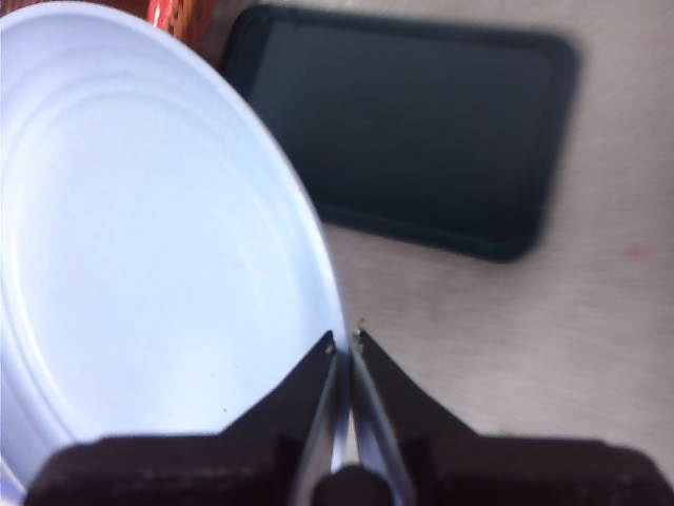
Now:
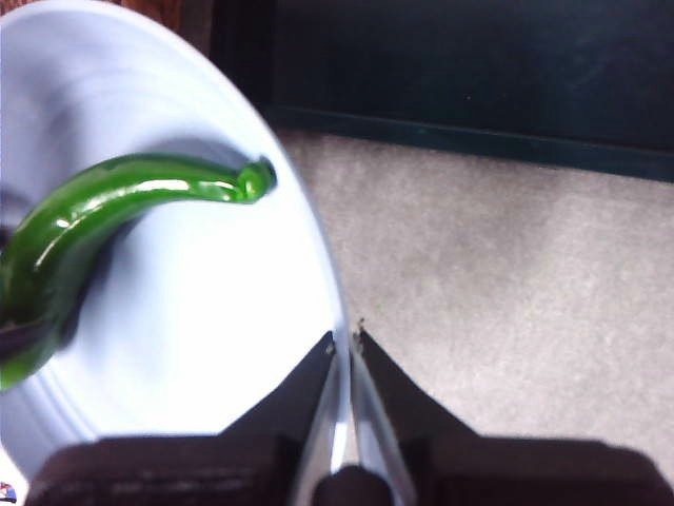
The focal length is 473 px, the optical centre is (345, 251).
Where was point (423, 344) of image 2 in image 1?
hidden
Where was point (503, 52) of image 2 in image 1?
[382, 174]
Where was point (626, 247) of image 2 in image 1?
[442, 291]
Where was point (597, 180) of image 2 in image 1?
[428, 251]
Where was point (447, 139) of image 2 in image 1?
[345, 218]
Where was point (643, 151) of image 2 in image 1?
[451, 236]
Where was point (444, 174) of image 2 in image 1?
[342, 240]
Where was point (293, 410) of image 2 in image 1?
on the gripper
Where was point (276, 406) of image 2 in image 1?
on the gripper
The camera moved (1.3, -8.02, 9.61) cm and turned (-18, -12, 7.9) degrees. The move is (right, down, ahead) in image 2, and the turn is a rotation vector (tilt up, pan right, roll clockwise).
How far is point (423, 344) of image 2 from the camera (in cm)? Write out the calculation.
Match in image 1: hidden, so can't triangulate
Depth by eye ≈ 23.4 cm
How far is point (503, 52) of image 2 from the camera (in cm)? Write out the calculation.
Match in image 1: (382, 174)
Lens distortion: small
With the camera's turn undone = (382, 174) rotated by (18, 12, -7.9) degrees = (471, -12)
Shift in y = -12 − 52 = -64 px
Pixels from centre = -12 − 251 = -263 px
Depth = (focal length × move down − pixels from centre × move ahead) ÷ shift = (473 × (-8.02) − (-263) × 9.61) ÷ (-64) = (-3793.46 − (-2527.43)) ÷ (-64) = -1266.03 ÷ (-64) = 19.8 cm
